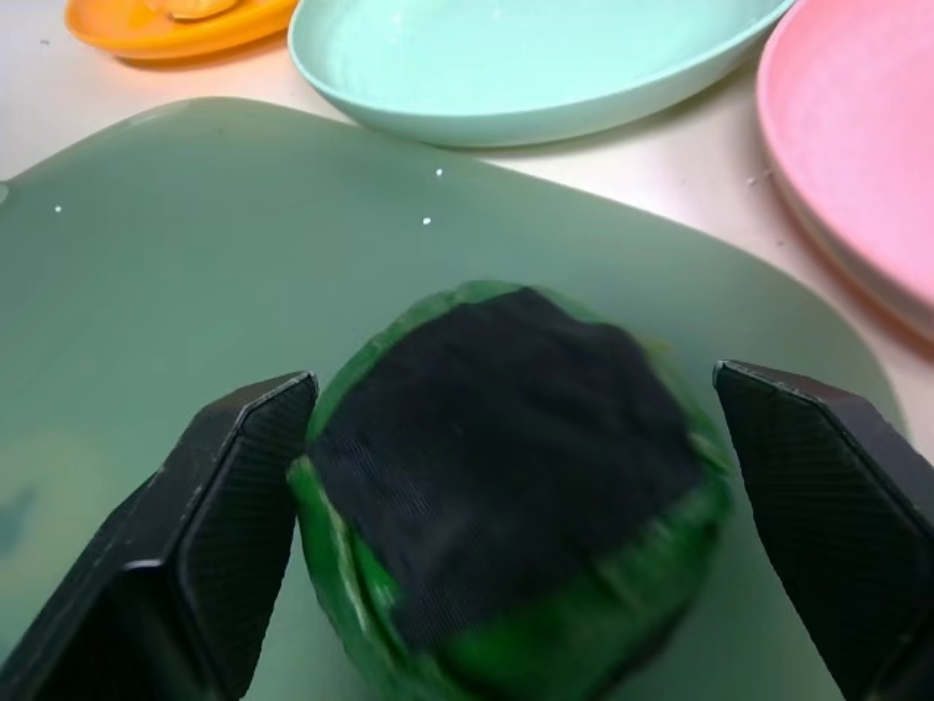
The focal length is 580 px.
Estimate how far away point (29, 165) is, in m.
0.258
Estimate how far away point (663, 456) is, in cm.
7.4
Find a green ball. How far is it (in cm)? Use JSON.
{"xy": [510, 484], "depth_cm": 6.9}
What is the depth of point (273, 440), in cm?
8.1
